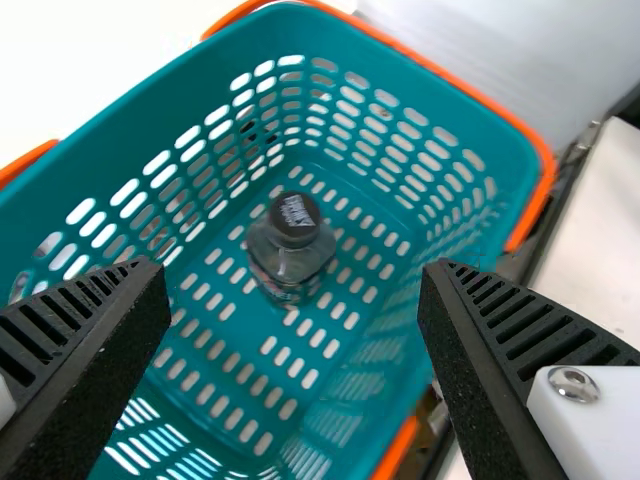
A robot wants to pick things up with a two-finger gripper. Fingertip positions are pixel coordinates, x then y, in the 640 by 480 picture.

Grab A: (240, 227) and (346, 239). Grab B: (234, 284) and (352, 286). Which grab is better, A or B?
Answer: A

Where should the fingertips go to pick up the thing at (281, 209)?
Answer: [[237, 236], [348, 237]]

